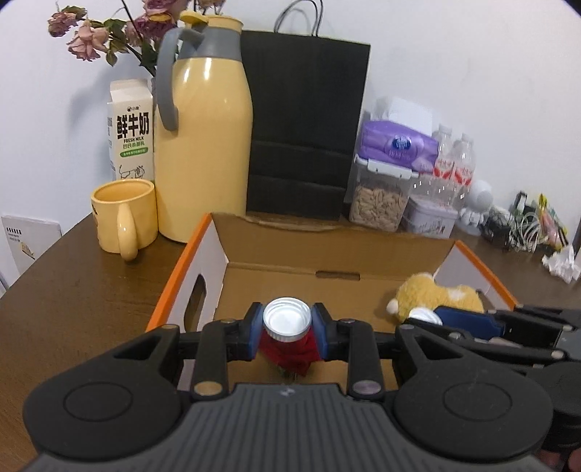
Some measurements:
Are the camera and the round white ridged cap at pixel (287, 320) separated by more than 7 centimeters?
yep
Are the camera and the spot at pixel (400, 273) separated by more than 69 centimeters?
nope
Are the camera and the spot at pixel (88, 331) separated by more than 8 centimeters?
yep
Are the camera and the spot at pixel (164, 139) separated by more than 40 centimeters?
nope
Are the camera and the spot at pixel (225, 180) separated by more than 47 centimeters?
nope
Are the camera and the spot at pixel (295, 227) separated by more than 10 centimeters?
yep
